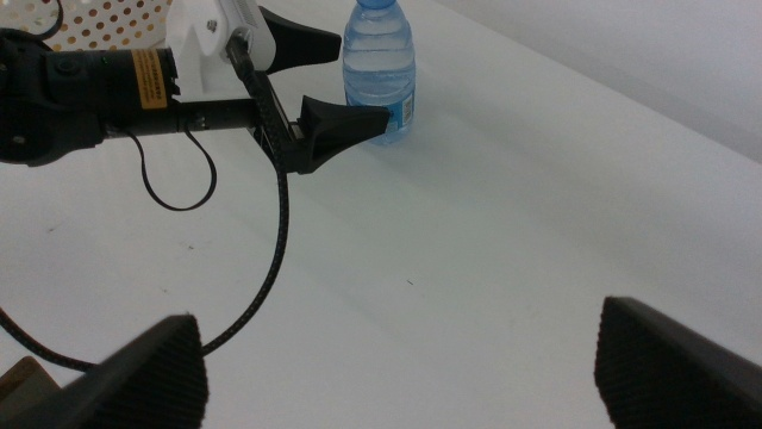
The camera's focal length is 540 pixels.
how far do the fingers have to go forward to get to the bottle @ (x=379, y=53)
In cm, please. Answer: ~36.8 centimetres
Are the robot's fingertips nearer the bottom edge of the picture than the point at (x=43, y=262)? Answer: yes
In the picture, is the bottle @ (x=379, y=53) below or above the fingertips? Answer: above
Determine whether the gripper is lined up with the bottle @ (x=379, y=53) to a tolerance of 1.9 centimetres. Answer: no
